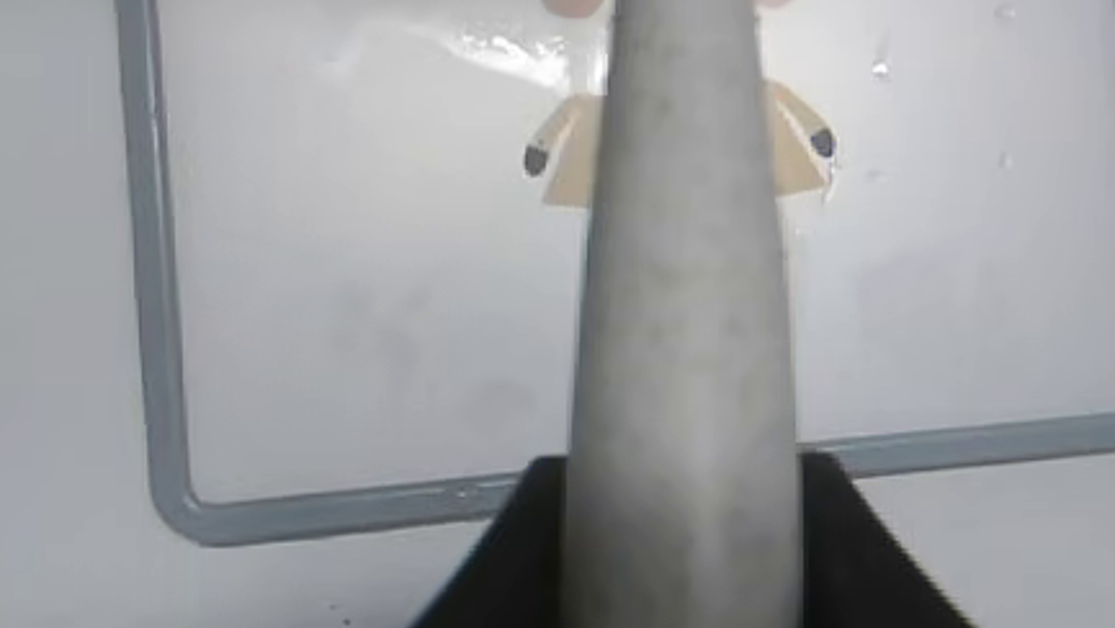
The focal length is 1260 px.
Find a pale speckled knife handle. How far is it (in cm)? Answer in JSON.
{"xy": [683, 482], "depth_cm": 8.9}
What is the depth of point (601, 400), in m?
0.094
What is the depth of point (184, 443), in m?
0.261
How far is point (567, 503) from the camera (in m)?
0.096
